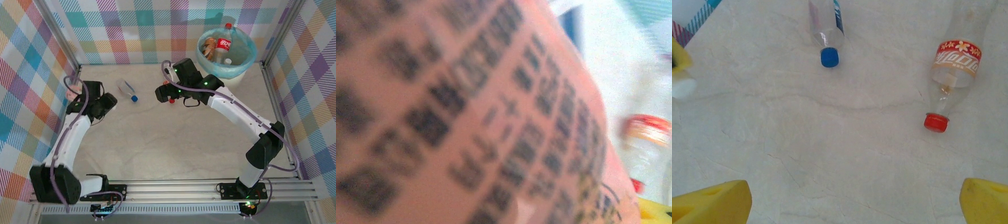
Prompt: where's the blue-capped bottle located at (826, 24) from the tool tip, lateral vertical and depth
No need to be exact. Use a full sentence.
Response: In gripper coordinates, the offset from the fingertips to the blue-capped bottle located at (826, 24) is 5 cm to the left, 3 cm up and 35 cm forward.

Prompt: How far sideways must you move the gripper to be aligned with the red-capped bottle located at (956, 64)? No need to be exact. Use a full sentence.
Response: In the left-right direction, the red-capped bottle located at (956, 64) is displaced from the claw by 14 cm to the right.

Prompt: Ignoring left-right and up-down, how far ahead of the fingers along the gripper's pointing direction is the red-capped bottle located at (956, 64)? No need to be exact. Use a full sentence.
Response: The gripper's remaining advance to be level with the red-capped bottle located at (956, 64) is 23 cm.

